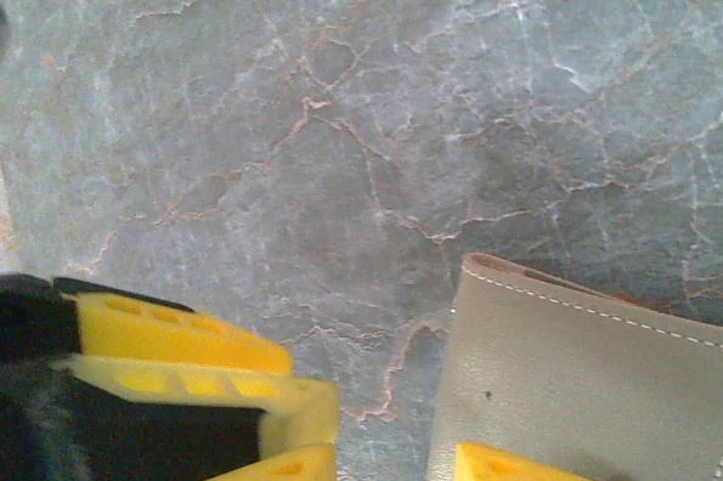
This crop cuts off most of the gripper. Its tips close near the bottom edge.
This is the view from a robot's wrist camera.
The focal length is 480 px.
Move the end effector until it points at the tan card holder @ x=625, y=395 — how far in each direction, sideways and vertical?
A: right: 0.054 metres / up: 0.000 metres
B: left: 0.054 metres / up: 0.000 metres
A
What's the approach distance from the fingertips to the tan card holder?
A: 0.085 metres
B: 0.042 metres
C: 0.021 metres
C
